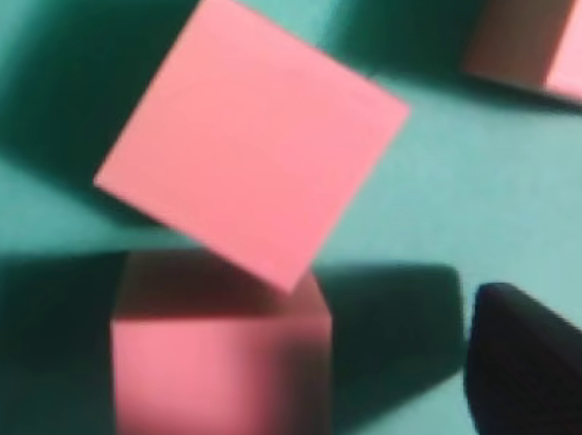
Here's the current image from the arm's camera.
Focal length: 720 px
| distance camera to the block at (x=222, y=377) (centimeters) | 9.9 |
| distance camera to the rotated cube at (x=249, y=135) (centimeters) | 9.5 |
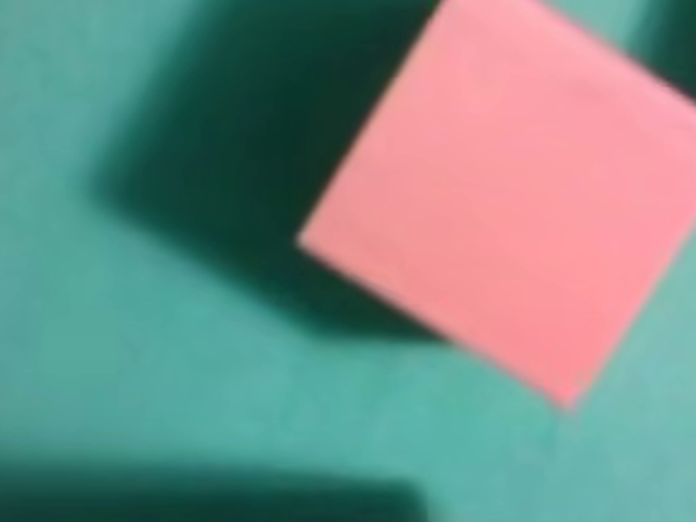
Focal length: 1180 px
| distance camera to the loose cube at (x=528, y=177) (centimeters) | 11.0 |
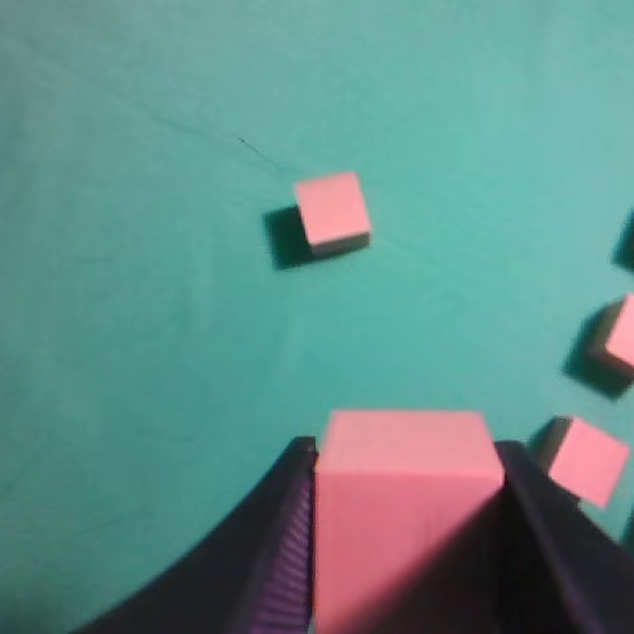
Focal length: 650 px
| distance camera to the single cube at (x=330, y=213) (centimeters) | 31.1 |
